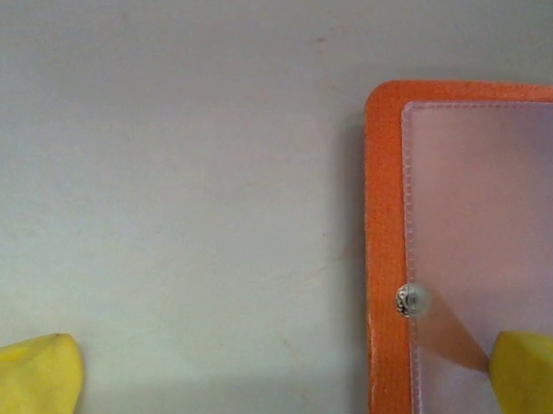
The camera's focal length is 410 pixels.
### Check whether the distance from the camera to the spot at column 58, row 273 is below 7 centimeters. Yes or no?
No

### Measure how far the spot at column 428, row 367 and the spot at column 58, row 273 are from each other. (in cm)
Roughly 9.0 centimeters in a straight line.

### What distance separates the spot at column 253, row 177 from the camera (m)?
Roughly 0.103 meters.

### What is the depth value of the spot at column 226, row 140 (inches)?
The camera is 4.1 inches from the spot at column 226, row 140.

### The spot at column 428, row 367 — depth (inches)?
3.8 inches.

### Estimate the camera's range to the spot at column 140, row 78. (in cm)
Approximately 10.1 centimeters.

